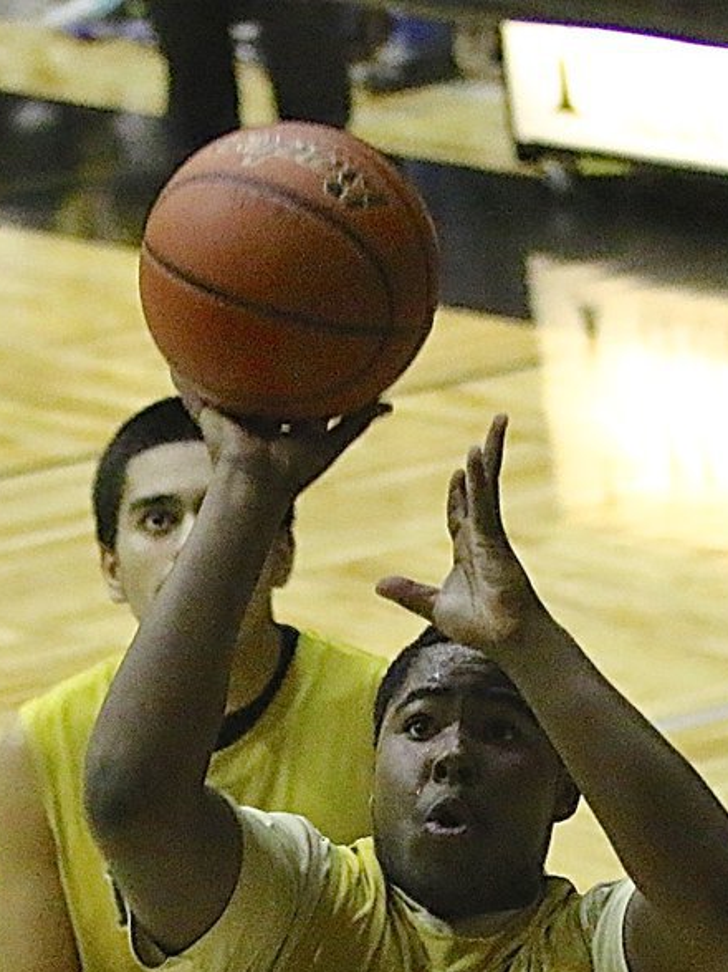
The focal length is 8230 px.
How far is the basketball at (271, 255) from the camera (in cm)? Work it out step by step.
Edge pixels: (288, 122), (288, 425)
Physical span ≈ 26.6 cm
Span in pixels = 425 - 122 = 303 px
Distance = focal length · physical span / span in pixels = 8230 · 26.6 / 303 = 722.5 cm
